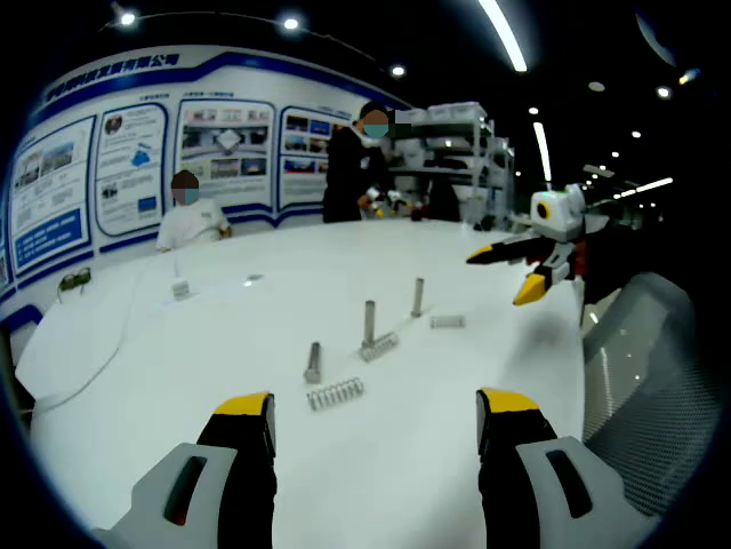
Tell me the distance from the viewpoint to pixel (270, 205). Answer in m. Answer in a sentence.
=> Seen from the camera, pixel (270, 205) lies at a depth of 2.13 meters.
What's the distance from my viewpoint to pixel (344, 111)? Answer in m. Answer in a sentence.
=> Along the camera's viewing axis, pixel (344, 111) is 2.35 meters out.
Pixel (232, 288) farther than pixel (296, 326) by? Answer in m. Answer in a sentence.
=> Pixel (232, 288) is more remote from the camera than pixel (296, 326) by 0.11 meters.
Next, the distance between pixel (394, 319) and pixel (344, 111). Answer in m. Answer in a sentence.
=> The direct distance between pixel (394, 319) and pixel (344, 111) works out to 2.89 meters.
